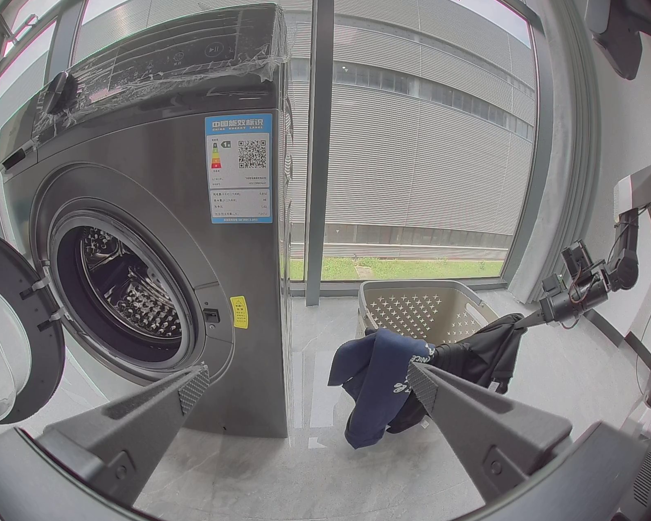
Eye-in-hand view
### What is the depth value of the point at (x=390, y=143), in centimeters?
90 cm, roughly.

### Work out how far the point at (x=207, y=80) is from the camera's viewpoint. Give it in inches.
Looks like 6 in.

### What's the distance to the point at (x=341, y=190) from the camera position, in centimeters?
I'd say 98 cm.

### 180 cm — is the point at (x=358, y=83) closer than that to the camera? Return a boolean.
True

